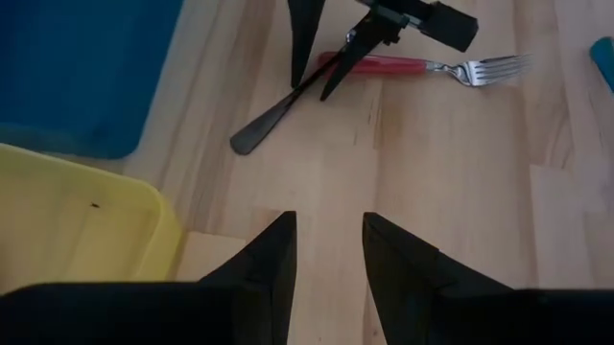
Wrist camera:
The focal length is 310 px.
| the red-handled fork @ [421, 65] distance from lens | 0.285 m. |
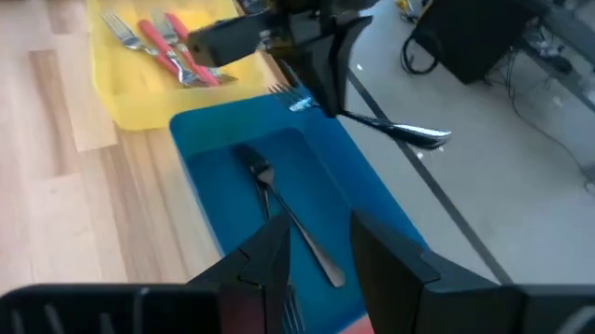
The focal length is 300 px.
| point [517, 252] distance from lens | 1.499 m. |
